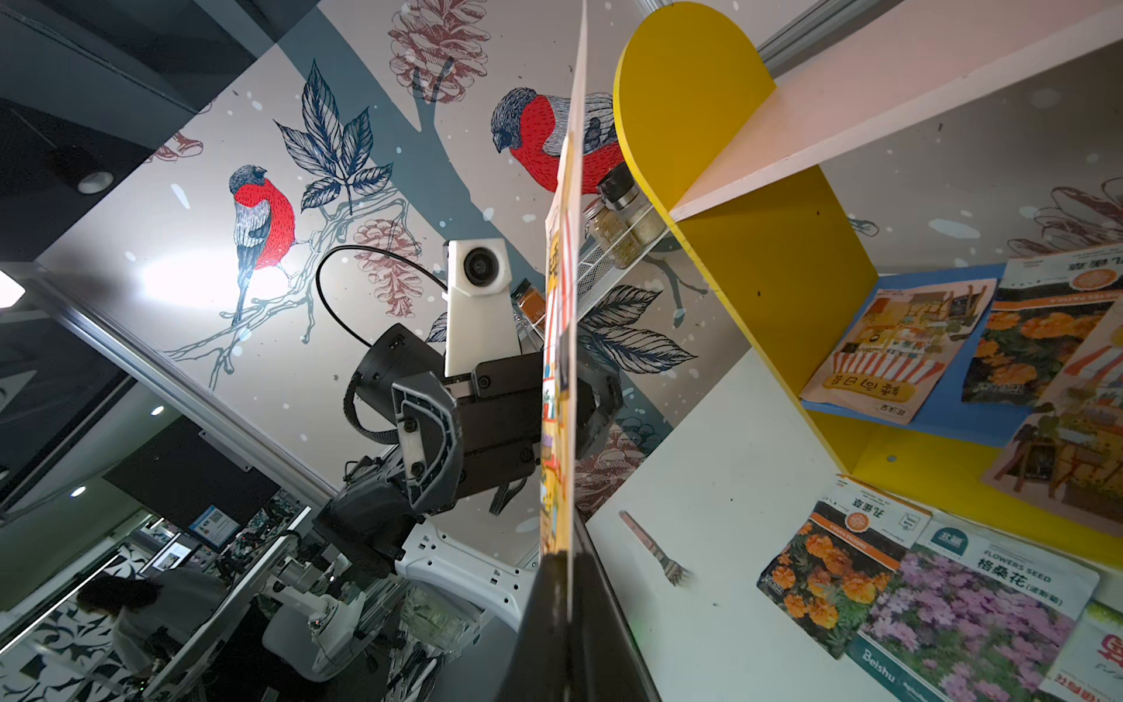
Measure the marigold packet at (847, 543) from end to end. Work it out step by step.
True size ≈ 17.3 cm
Edge pixels: (796, 622), (881, 492)
Size in the image = √((881 − 796)² + (622 − 492)²) = 155 px
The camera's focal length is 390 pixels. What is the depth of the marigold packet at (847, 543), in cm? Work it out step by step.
Distance from the camera = focal length × true size ÷ size in the image = 390 × 17.3 ÷ 155 = 43.5 cm
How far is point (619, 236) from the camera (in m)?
0.672
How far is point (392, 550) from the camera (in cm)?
50.8
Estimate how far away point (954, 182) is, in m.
0.569
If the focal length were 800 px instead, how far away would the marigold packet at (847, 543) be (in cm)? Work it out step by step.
Distance from the camera = focal length × true size ÷ size in the image = 800 × 17.3 ÷ 155 = 89.3 cm
